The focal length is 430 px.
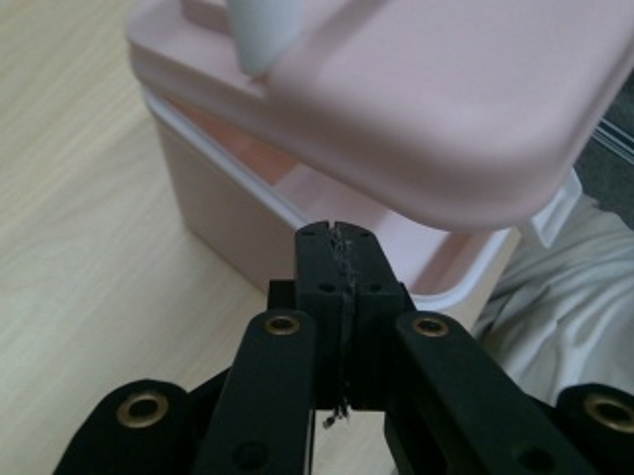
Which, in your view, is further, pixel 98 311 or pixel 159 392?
pixel 98 311

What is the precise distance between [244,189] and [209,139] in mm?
24

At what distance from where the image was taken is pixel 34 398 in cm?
23.0

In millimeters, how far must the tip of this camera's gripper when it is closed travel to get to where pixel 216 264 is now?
177

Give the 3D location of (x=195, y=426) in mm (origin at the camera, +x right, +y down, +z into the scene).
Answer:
(-18, 27, 61)

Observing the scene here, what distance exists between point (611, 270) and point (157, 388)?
42.9 cm

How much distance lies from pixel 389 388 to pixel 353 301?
17 mm

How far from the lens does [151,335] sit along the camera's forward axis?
0.25m

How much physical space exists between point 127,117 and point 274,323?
0.925 ft

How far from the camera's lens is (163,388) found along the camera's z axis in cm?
6.2

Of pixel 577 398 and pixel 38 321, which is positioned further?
pixel 38 321

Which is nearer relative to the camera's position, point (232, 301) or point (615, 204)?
point (232, 301)

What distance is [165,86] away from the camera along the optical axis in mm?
158

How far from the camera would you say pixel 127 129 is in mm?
301

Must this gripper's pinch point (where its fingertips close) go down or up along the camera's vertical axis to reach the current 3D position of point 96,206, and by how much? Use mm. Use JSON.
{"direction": "up", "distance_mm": 28}

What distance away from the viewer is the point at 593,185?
46.67 inches

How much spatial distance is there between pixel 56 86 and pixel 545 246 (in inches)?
13.09

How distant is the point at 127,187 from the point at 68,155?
48 millimetres

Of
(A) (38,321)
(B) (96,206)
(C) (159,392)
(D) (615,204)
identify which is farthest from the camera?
(D) (615,204)

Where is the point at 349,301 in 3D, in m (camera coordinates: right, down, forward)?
(0.006, 0.012, 0.083)

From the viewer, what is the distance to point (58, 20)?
1.060ft

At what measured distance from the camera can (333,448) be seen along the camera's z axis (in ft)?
0.82

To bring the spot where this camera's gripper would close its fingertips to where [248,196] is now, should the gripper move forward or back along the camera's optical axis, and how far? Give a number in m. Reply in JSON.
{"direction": "forward", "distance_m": 0.061}

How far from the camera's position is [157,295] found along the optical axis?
26.3cm

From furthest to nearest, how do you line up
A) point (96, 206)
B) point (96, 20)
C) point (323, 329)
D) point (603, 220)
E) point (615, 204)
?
point (615, 204) → point (603, 220) → point (96, 20) → point (96, 206) → point (323, 329)

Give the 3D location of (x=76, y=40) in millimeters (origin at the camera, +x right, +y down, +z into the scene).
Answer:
(-185, -152, 320)

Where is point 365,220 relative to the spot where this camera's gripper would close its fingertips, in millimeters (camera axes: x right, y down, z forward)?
(30, -20, 196)
